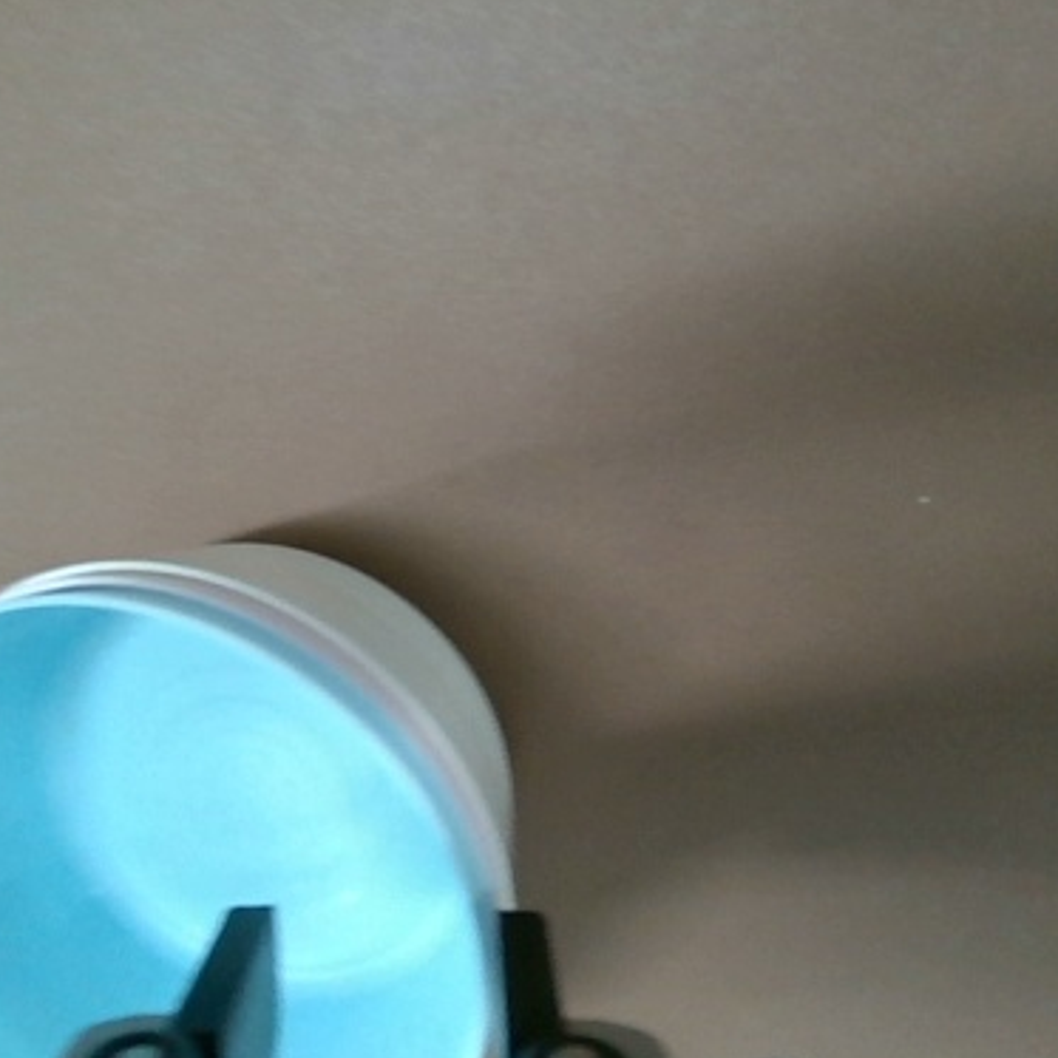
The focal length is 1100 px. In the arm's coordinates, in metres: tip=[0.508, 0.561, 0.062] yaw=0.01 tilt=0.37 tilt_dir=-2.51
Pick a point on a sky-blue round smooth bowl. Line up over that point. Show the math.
Sky-blue round smooth bowl: pixel (78, 772)
Where the gripper would land: (499, 773)
Gap right in the picture ≈ -0.083 m
Gap up in the picture ≈ 0.000 m
Picture right, in the arm's axes = (cos(yaw), sin(yaw)) = (cos(0.01), sin(0.01)) = (1.000, 0.010)
Picture up, in the arm's axes = (-sin(yaw), cos(yaw)) = (-0.010, 1.000)
Move = gap right · picture right + gap up · picture up = -0.083 · (1.000, 0.010) + 0.000 · (-0.010, 1.000) = (-0.083, -0.001) m
New position = tip + move = (0.508, 0.561) + (-0.083, -0.001) = (0.425, 0.560) m
Distance to move = √((-0.083)² + (-0.001)²) = 0.083 m
Lined up before the move (within 0.02 m)? 0.083 ≥ 0.02, so no
